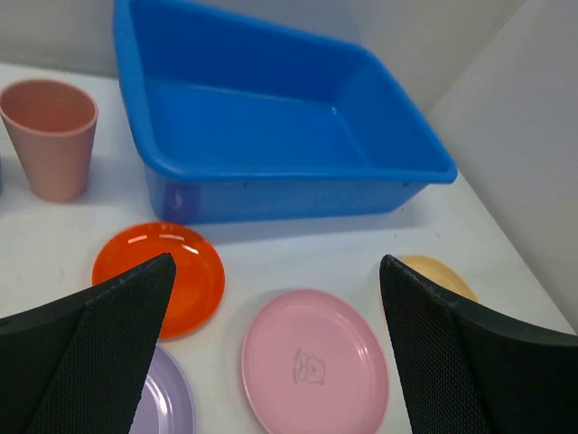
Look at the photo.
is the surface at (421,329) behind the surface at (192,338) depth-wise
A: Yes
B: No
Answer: B
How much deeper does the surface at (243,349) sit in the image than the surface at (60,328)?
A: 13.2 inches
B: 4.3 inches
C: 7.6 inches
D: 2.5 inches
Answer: A
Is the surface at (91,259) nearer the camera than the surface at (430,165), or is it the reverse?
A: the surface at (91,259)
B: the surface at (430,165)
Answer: A
